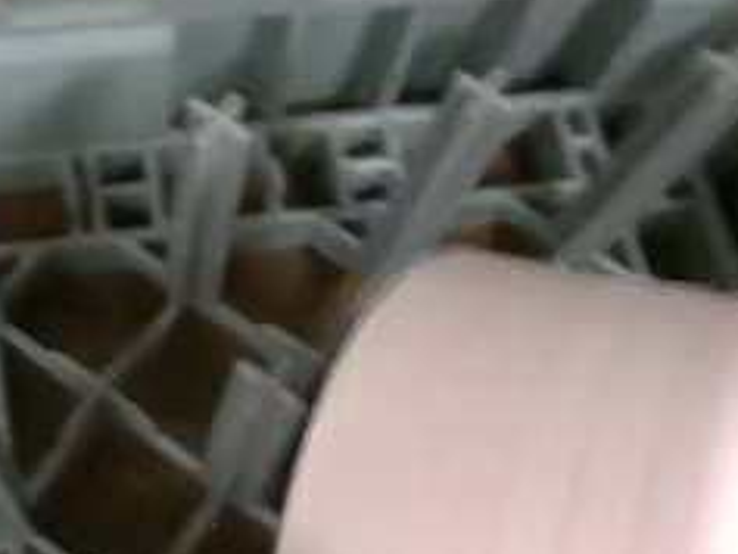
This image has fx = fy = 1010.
Any idea how far the point at (717, 197) is from the point at (350, 546), in cm? Round it.
The point at (717, 197) and the point at (350, 546) are 22 cm apart.

Give me the direct distance from the point at (57, 446) to the point at (593, 530). In cm, please. Round it.
The real-world distance between the point at (57, 446) and the point at (593, 530) is approximately 17 cm.

From this vantage point, how far off is the point at (26, 487), in cm? Round it.
Measured from the camera, the point at (26, 487) is 23 cm away.

quick q: the point at (717, 197) farther from cam than the point at (593, 530)?
yes

